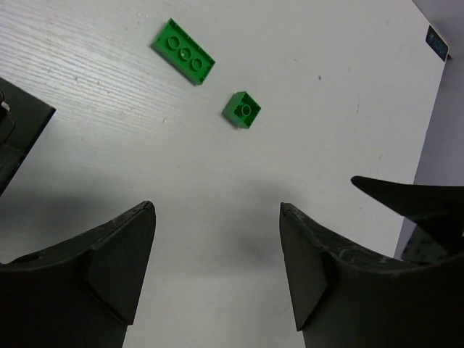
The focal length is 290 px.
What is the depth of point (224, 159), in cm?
35.8
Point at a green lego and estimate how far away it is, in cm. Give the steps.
Location: (172, 43)
Edges: (161, 32), (207, 72)
Size in the image = sqrt((207 - 161)^2 + (72 - 32)^2) = 61 px
Actual size: about 6.2 cm
Distance from the camera = focal length * actual size / size in the image = 290 * 6.2 / 61 = 29.5 cm
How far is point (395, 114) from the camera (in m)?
0.56
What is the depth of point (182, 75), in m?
0.31
